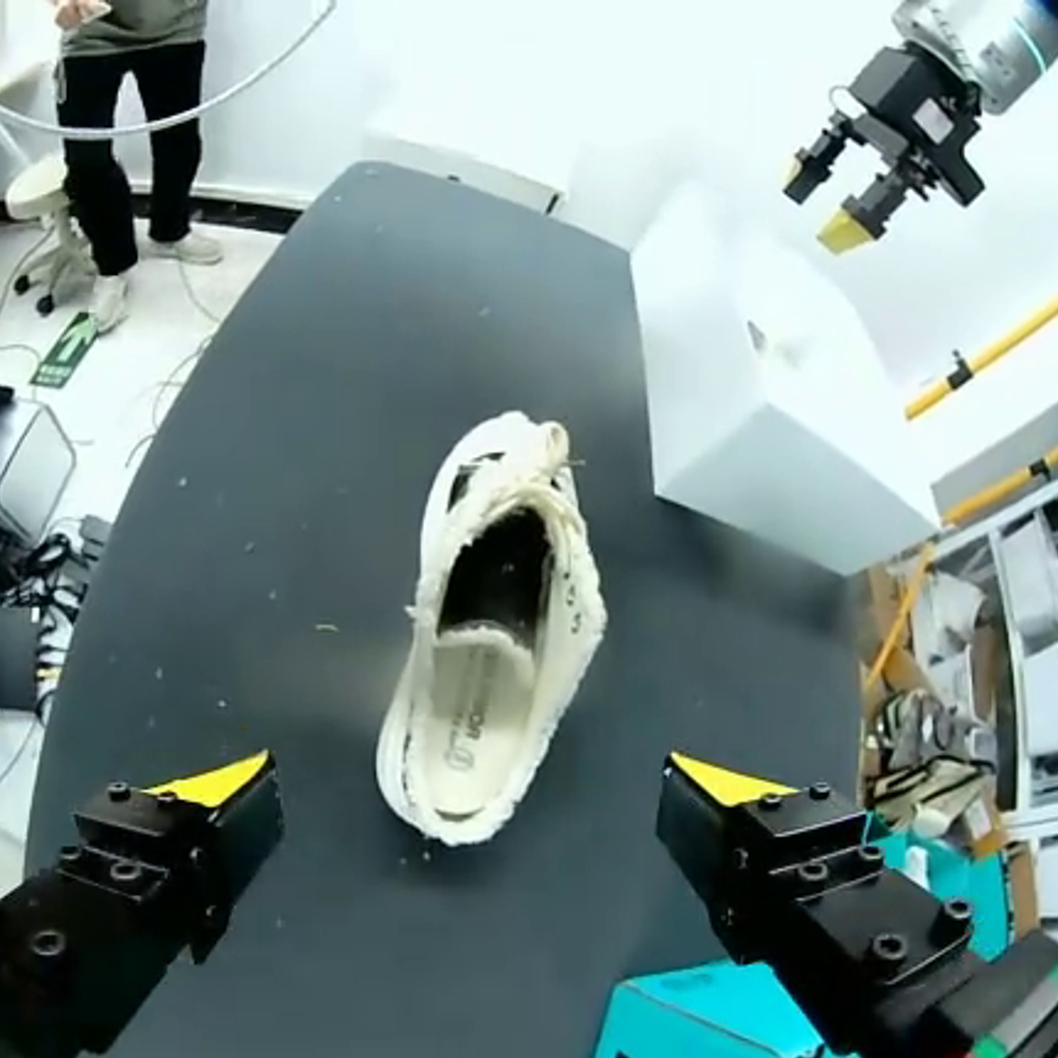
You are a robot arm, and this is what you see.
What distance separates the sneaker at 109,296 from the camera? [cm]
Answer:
107.8 cm.
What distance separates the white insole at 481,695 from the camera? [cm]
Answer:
29.4 cm.
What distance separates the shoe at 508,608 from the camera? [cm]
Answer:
26.6 cm.
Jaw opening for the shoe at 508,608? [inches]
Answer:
About 3.5 in, judging by the image.
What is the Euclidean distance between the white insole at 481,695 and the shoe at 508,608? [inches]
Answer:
About 2.3 in apart.
